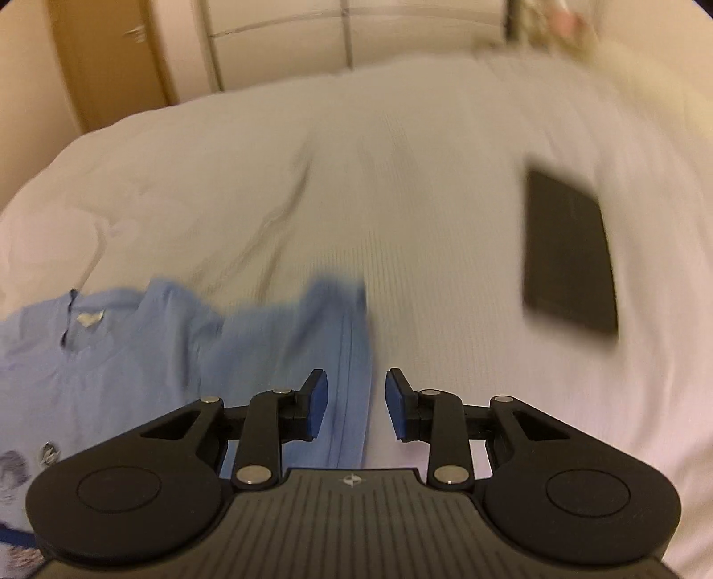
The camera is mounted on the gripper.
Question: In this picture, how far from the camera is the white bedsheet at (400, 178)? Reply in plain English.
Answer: About 24.9cm.

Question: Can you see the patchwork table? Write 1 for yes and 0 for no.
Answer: 0

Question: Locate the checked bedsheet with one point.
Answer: I don't see a checked bedsheet.

